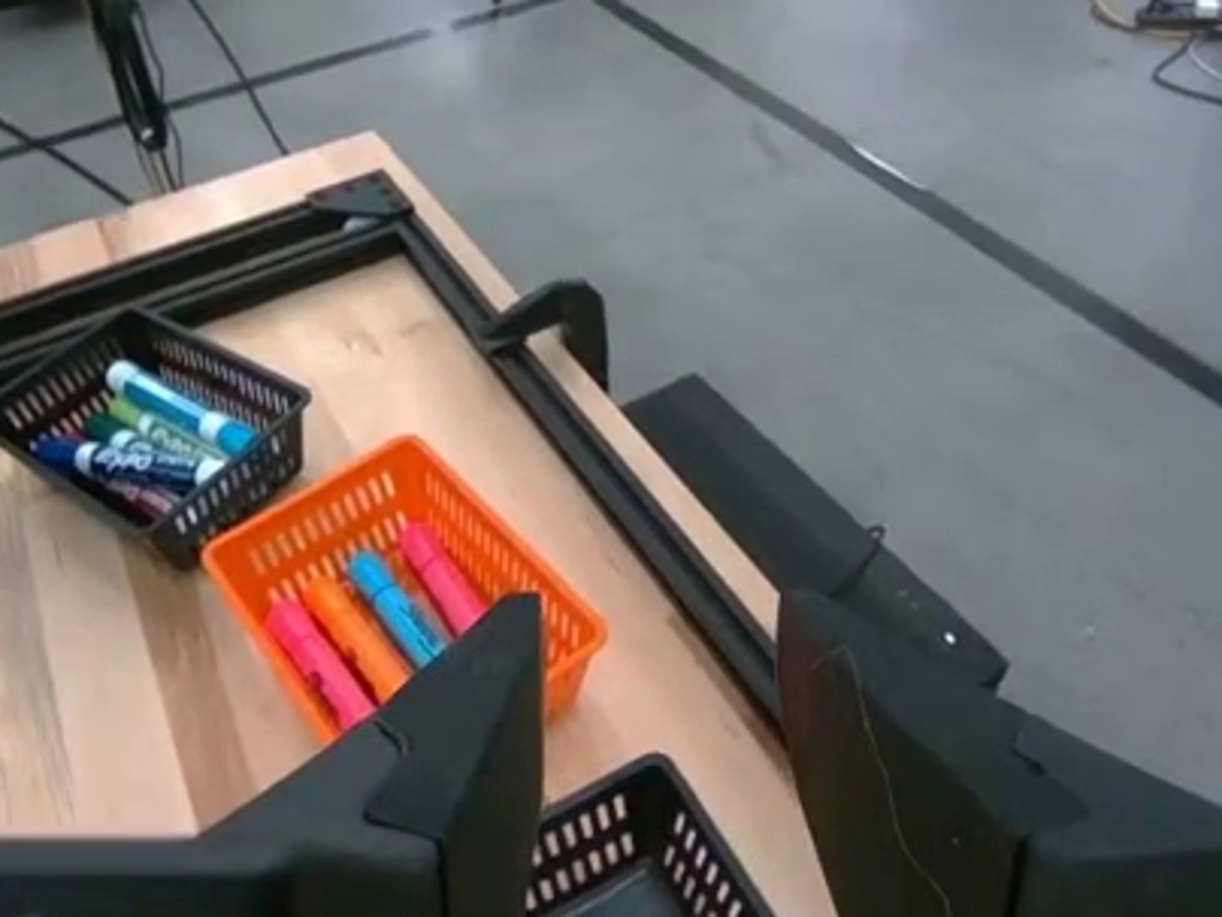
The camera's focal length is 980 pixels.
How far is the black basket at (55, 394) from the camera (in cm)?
52.7
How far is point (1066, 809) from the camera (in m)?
0.060
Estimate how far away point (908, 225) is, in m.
2.122
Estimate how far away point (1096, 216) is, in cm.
210.9
